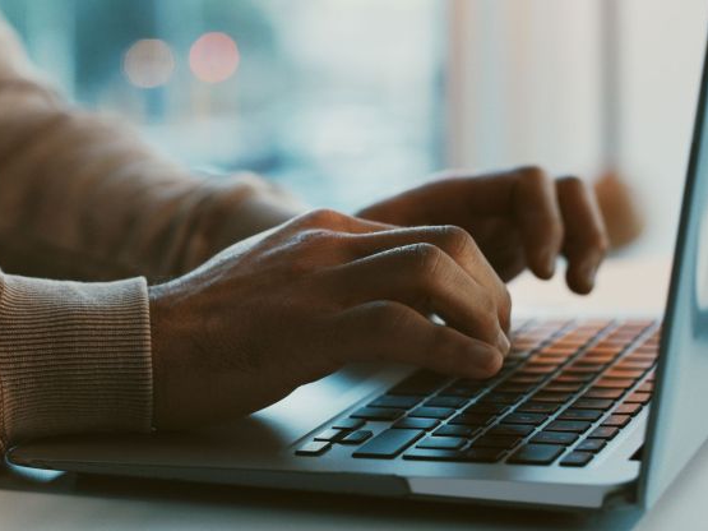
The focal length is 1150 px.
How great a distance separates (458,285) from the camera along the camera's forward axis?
523 mm

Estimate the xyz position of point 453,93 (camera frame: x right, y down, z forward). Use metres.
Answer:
(0.24, -0.41, 2.74)

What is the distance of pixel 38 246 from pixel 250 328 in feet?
1.54

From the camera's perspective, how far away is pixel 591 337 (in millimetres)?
749

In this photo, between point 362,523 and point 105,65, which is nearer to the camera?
point 362,523

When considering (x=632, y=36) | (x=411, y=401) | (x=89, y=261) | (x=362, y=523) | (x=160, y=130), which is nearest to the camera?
(x=362, y=523)

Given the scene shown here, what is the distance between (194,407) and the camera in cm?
52

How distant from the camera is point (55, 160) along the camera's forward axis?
38.8 inches

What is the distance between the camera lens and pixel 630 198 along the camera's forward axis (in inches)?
103

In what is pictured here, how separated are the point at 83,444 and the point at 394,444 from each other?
146 mm

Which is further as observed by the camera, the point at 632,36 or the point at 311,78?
the point at 311,78

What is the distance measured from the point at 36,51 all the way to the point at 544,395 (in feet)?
13.9

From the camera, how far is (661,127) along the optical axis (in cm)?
255

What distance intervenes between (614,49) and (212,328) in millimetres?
2312

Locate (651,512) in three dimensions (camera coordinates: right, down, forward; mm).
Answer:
(119, 99, 463)

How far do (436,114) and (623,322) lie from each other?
362cm

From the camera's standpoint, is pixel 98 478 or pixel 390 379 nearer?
pixel 98 478

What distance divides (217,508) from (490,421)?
0.13m

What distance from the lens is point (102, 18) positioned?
4.56 metres

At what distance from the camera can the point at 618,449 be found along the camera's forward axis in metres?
0.47

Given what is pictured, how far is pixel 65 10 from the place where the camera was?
4.55m

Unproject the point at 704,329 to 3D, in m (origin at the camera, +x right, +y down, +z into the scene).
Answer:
(0.14, 0.03, 0.46)

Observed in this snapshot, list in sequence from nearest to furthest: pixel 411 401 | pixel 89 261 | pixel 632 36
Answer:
pixel 411 401 → pixel 89 261 → pixel 632 36
